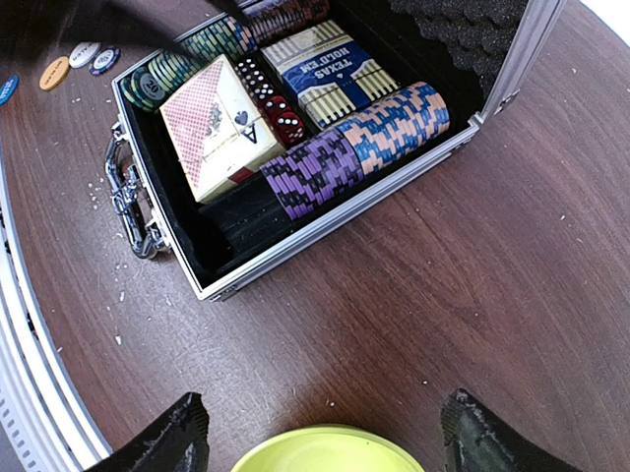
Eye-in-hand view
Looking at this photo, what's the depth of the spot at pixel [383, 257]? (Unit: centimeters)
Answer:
21.1 centimeters
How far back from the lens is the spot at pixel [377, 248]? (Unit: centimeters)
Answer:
21.3 centimeters
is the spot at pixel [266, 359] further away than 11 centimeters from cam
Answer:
yes
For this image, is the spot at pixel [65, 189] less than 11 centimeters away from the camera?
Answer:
no
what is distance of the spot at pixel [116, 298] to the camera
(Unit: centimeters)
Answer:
21.5 centimeters
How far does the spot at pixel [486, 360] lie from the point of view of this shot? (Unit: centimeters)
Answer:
19.1 centimeters
